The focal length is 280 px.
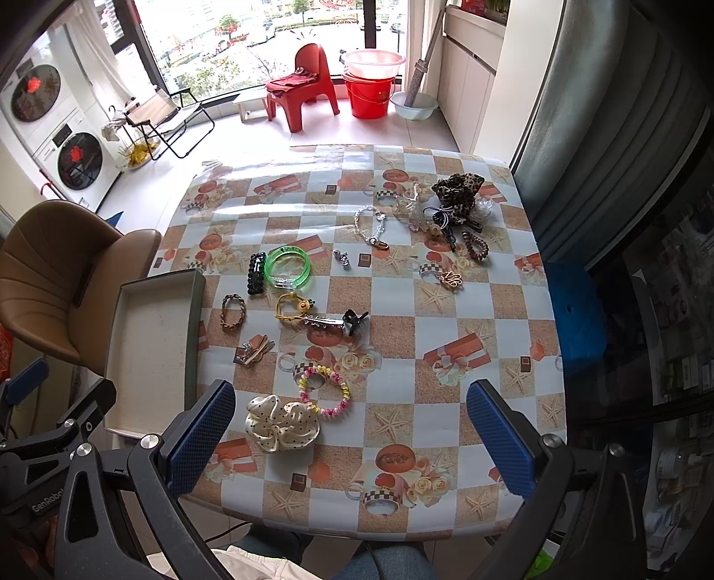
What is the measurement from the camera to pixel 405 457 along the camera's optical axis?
31.1 centimetres

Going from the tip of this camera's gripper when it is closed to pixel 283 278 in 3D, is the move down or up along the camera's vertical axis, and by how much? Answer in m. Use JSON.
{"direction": "up", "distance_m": 0.078}

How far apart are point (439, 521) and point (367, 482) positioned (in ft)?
0.379

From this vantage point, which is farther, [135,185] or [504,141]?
[135,185]

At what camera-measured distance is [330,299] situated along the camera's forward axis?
0.407 metres

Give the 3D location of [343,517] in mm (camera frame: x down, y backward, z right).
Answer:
(273, -275, -9)

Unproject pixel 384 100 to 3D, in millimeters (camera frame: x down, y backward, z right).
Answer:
(-1289, -1373, 214)

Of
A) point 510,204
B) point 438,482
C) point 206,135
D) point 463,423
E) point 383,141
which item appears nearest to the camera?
point 438,482

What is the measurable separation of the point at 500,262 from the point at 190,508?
1.274 meters

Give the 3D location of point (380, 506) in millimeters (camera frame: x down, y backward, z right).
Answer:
(258, -280, 38)

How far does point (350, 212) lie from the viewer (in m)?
0.471

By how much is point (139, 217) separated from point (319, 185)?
157.3 cm

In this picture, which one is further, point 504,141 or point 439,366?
point 504,141

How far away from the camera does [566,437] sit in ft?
0.944

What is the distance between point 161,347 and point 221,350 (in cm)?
12.4

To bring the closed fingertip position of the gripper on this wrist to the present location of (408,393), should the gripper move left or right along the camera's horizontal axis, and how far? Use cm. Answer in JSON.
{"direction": "right", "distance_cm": 7.7}

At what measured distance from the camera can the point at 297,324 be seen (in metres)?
0.393

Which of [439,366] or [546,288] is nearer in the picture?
[439,366]

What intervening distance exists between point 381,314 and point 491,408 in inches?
12.09

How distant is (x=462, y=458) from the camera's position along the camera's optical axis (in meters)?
0.302

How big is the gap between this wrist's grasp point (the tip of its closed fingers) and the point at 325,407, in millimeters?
239

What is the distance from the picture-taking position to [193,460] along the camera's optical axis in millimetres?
74

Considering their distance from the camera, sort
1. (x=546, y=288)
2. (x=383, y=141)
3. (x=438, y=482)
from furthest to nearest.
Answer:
(x=383, y=141) > (x=546, y=288) > (x=438, y=482)

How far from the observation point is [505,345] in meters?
0.362

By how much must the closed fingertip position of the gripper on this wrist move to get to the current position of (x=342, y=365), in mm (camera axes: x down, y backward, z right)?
(46, -238, -12)

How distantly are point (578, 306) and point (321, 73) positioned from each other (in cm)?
175.4

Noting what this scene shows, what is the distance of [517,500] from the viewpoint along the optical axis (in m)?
0.258
